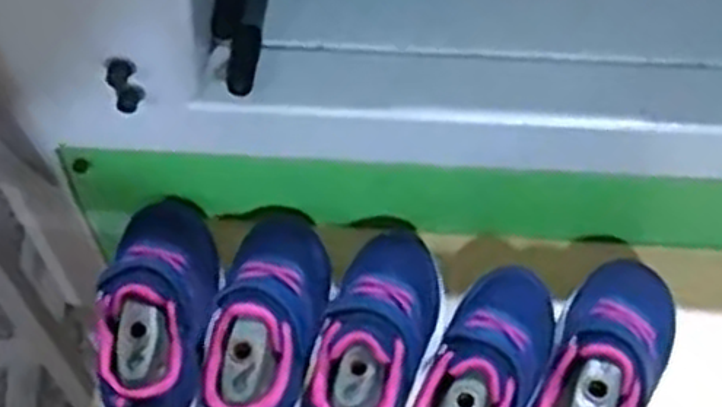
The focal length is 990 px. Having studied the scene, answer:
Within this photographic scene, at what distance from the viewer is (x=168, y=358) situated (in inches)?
22.32

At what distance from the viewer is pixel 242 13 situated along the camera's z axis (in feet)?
1.945

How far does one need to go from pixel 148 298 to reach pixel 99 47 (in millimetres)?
144

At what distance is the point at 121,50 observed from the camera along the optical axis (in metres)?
0.539

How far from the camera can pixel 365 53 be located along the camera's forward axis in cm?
61.2

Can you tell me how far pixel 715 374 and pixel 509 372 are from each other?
0.165m

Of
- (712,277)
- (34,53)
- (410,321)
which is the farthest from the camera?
(712,277)

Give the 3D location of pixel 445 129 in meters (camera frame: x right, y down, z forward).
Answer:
(0.051, -0.045, 0.607)

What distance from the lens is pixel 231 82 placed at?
1.882ft

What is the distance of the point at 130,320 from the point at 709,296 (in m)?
0.372

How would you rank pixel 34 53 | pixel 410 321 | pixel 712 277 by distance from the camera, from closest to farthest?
pixel 34 53 < pixel 410 321 < pixel 712 277

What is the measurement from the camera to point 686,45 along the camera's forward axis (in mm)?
611

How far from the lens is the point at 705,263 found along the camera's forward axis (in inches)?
26.13

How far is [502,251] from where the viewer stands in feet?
2.230

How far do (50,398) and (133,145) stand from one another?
521mm

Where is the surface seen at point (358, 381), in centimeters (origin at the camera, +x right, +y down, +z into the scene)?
(-0.2, 10.0, 55.2)

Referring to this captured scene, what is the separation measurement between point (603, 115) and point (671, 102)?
0.133 feet

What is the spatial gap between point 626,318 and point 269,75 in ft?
0.850

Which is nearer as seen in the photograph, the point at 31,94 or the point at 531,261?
the point at 31,94

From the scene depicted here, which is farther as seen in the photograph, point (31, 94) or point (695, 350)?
point (695, 350)

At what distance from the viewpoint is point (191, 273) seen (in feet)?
2.058

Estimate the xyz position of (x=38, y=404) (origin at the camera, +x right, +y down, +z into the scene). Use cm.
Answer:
(-33.6, 21.0, 101.8)

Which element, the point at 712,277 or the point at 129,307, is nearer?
the point at 129,307
